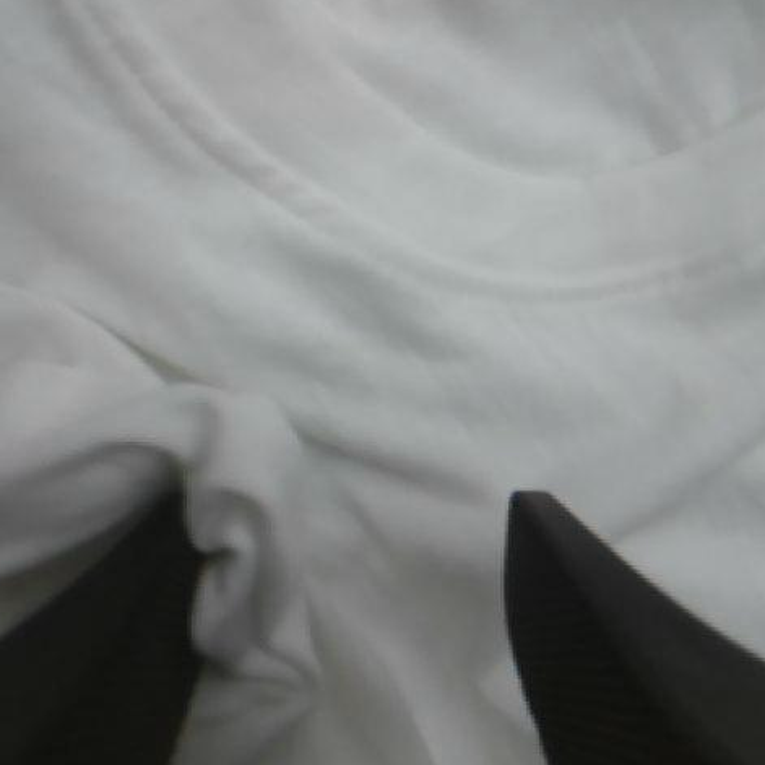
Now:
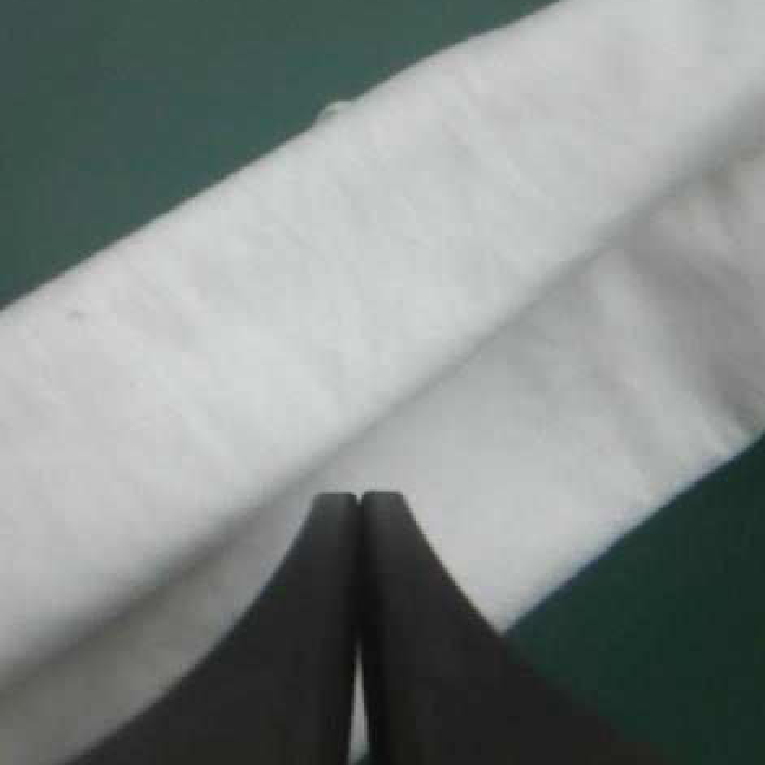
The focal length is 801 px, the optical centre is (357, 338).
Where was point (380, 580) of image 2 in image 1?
on the gripper
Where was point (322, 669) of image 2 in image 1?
on the gripper
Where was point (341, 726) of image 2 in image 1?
on the gripper
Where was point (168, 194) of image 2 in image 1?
out of view
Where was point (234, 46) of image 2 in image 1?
out of view
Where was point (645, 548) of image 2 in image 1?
out of view
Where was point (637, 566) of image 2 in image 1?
out of view
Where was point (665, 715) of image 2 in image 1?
out of view
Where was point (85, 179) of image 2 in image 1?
out of view
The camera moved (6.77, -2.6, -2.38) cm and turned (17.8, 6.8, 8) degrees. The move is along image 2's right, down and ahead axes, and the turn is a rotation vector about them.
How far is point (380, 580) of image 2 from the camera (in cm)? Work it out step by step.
Same point in image 1: it moves with the camera, so can't triangulate
Depth by eye: about 9.0 cm
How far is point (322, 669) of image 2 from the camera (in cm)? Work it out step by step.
Same point in image 1: it moves with the camera, so can't triangulate
Depth by eye: about 7.3 cm
